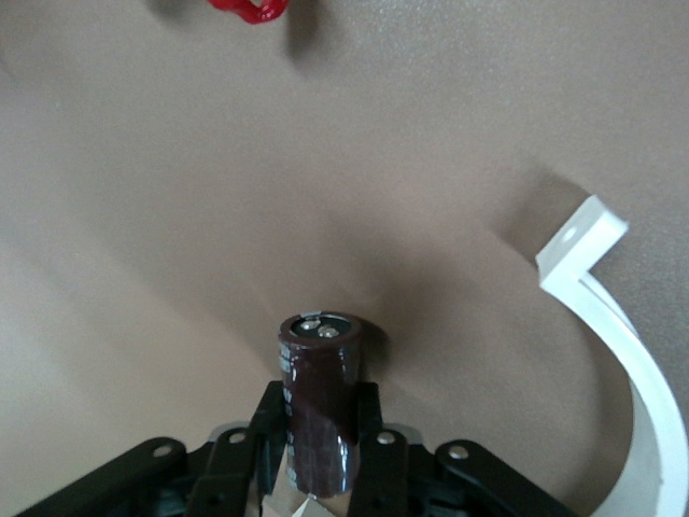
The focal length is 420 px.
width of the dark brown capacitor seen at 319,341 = 2.5cm
